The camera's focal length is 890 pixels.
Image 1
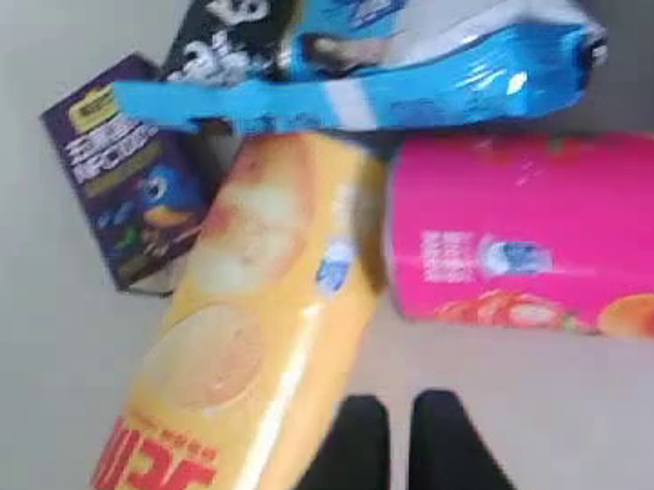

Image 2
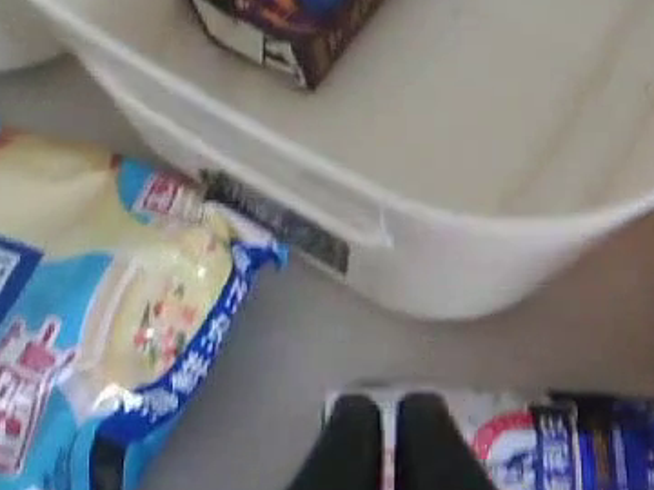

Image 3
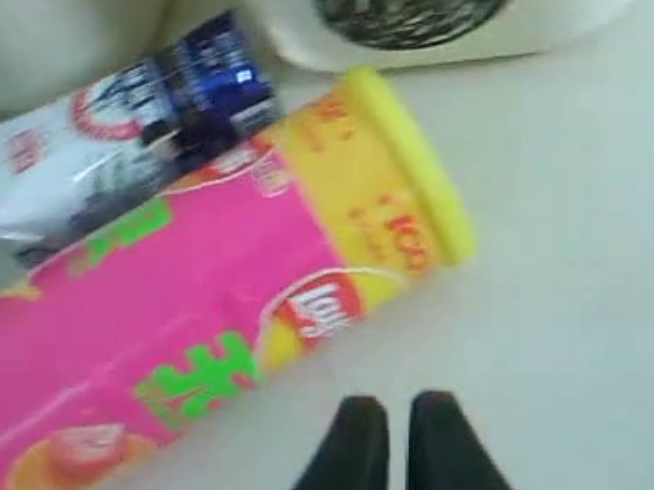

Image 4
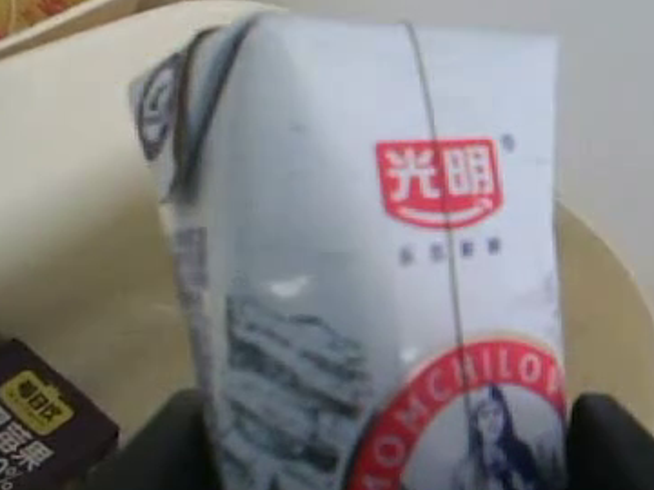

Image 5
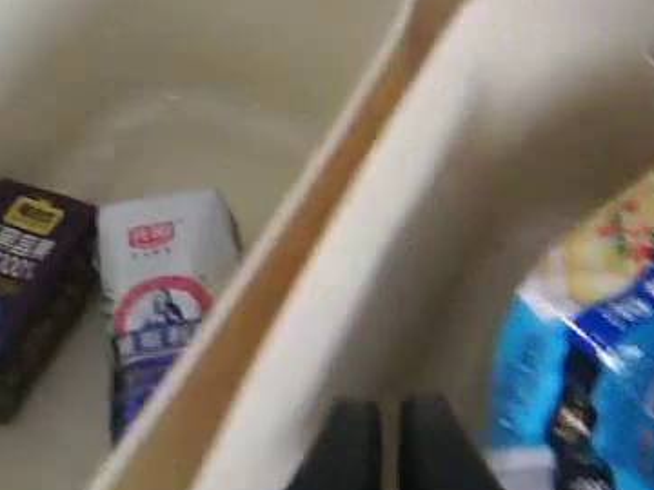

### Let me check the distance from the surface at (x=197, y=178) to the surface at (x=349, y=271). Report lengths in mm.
Approximately 190 millimeters.

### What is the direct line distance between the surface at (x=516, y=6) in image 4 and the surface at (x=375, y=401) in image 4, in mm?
They're about 183 millimeters apart.

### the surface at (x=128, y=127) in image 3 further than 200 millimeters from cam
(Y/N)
Y

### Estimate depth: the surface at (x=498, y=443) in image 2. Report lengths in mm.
I'd estimate 241 millimeters.

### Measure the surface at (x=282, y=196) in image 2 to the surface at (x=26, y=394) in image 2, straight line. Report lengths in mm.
roughly 89 millimeters

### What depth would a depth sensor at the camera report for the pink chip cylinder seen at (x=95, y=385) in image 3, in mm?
The camera is 262 millimeters from the pink chip cylinder seen at (x=95, y=385) in image 3.

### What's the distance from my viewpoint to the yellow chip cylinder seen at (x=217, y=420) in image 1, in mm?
Roughly 297 millimeters from the viewpoint.

